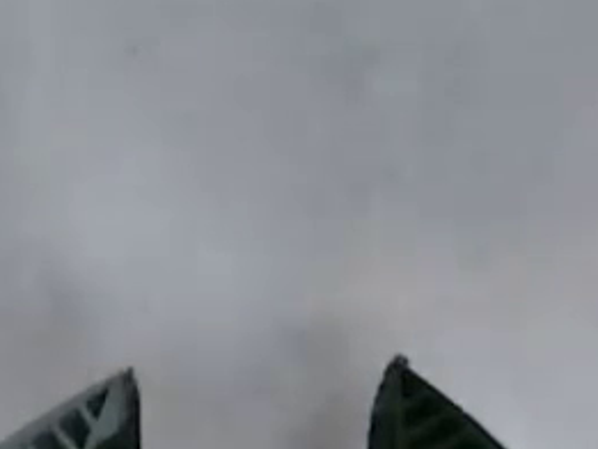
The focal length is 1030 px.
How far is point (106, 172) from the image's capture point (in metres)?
0.182

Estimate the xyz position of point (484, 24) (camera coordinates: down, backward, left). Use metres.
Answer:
(-0.032, -0.170, -0.029)

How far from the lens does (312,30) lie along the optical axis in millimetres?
176

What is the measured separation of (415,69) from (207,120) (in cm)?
3.6

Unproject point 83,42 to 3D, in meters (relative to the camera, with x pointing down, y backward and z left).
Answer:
(-0.033, -0.185, 0.039)

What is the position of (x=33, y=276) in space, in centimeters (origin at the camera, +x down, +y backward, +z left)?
(0.9, -18.6, 4.9)

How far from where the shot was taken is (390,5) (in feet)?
0.568

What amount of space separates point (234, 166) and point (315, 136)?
0.048 feet

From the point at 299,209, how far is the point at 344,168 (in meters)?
0.010

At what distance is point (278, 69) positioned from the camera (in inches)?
6.95

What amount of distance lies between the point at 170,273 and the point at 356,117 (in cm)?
4.1

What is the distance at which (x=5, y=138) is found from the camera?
187 mm

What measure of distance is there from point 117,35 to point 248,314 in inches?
2.19

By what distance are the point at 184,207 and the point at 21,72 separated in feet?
0.135

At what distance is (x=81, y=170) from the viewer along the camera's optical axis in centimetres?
18.3

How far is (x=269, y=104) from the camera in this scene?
177mm

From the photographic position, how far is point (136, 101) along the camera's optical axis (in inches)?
7.16

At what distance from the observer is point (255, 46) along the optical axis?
178 millimetres
